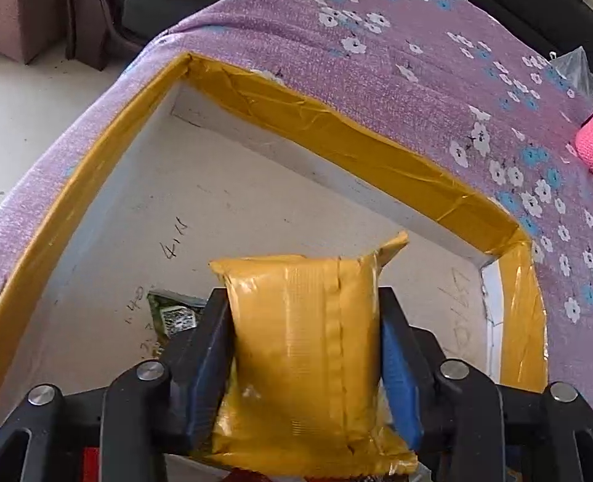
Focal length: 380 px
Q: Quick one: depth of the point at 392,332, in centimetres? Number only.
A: 9.5
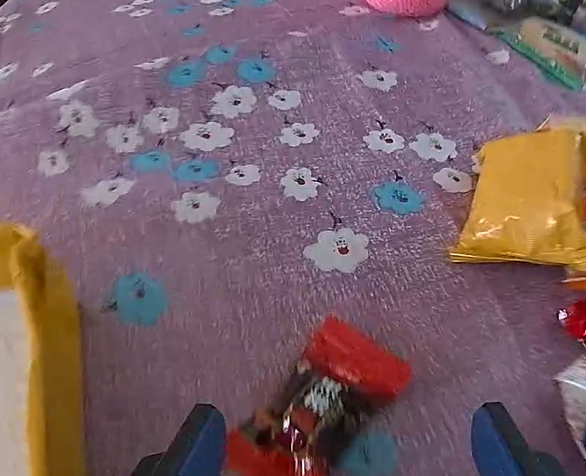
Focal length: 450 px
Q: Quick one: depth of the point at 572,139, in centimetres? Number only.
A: 17.6
